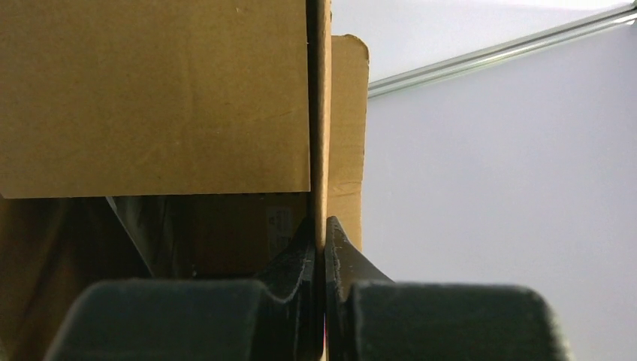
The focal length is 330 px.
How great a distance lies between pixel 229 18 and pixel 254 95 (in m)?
0.021

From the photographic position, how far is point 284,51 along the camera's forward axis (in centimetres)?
8.9

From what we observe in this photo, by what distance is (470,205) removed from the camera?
2.199 ft

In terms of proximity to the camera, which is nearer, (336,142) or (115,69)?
(115,69)

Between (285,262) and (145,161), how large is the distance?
2.00 inches

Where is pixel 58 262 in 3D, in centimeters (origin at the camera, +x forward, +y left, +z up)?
(13.7, 11.2, -3.4)

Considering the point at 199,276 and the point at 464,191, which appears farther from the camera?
the point at 464,191

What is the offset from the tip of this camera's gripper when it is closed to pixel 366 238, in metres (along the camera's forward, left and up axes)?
(0.556, -0.099, -0.098)

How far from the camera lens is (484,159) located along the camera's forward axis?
2.246 ft

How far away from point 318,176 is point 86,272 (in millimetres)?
128

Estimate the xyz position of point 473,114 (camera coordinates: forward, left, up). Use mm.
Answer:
(713, -335, 153)

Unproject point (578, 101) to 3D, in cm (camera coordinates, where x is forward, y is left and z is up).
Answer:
(66.3, -53.1, 17.1)

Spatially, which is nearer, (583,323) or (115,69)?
(115,69)

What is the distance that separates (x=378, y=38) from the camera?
65.7 centimetres

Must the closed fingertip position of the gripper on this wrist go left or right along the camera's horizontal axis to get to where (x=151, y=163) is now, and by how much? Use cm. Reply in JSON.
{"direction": "left", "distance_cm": 5.0}

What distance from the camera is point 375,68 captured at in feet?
2.434

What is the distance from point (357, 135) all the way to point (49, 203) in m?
0.142

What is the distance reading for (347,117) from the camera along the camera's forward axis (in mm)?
171

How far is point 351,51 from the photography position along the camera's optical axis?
0.554ft

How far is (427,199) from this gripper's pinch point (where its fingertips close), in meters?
0.591

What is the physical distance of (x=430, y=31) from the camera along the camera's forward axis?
65.3 centimetres

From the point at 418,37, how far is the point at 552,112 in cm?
32.2

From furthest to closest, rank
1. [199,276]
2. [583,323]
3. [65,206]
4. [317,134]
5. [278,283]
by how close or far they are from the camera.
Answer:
[583,323]
[199,276]
[65,206]
[317,134]
[278,283]

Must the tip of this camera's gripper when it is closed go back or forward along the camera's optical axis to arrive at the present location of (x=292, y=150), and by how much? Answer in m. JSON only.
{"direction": "back", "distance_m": 0.053}

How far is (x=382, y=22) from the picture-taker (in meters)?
0.618

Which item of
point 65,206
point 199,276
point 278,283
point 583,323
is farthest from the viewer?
point 583,323

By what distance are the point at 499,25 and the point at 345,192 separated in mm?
675
